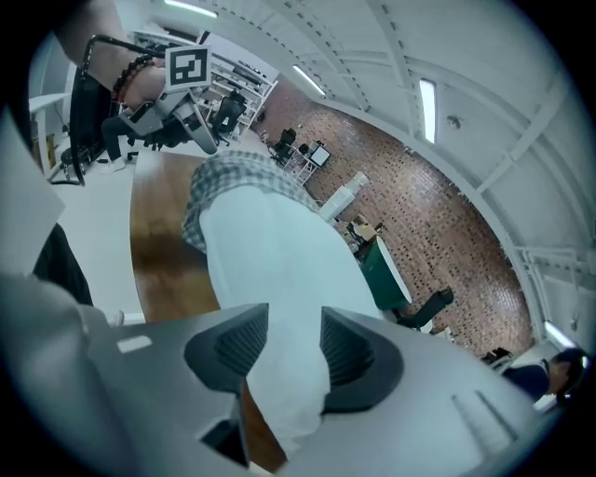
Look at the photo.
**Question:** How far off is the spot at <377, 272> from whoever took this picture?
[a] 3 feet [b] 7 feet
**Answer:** [b]

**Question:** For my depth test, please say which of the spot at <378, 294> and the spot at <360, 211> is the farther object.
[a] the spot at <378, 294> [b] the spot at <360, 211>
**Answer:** [b]

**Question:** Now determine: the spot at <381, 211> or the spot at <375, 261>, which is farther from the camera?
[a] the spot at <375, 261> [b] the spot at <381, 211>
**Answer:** [b]

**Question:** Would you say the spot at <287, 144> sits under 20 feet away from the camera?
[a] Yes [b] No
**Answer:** [a]

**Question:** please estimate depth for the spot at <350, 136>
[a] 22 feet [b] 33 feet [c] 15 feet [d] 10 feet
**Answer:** [d]

